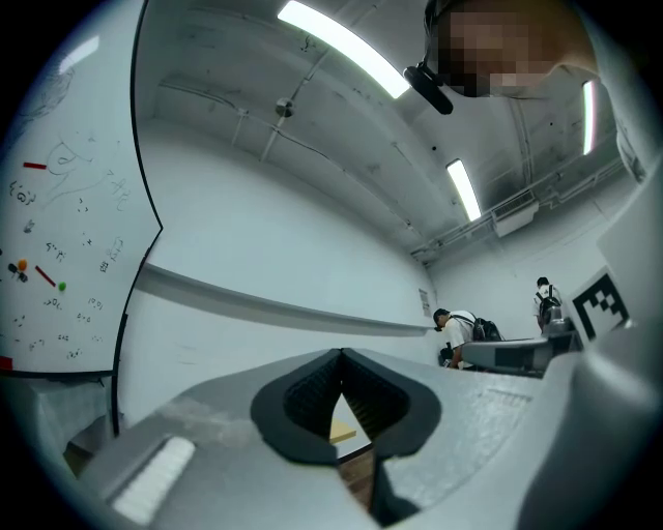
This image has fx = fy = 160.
Operator: Of the point at x=426, y=249 and the point at x=457, y=164, which has the smaller depth?
Robot: Between the point at x=457, y=164 and the point at x=426, y=249, the nearer to the camera turns out to be the point at x=457, y=164.
Operator: Tell me: the point at x=332, y=316 or the point at x=362, y=275, which is nearer the camera?
Robot: Depth-wise, of the point at x=332, y=316 and the point at x=362, y=275, the nearer is the point at x=332, y=316.
Operator: For the point at x=396, y=300 and the point at x=310, y=329, whose distance to the camera is larger?
Robot: Ranking the point at x=396, y=300 and the point at x=310, y=329 by depth, the farther comes out as the point at x=396, y=300.
Operator: How far does the point at x=237, y=194 lie from the point of view of this shot?
Robot: The camera is separated from the point at x=237, y=194 by 1.2 metres.
Operator: Can you estimate how far the point at x=310, y=329 is from the point at x=396, y=300?
Robot: Going straight from the point at x=396, y=300 to the point at x=310, y=329 covers 1.3 metres.
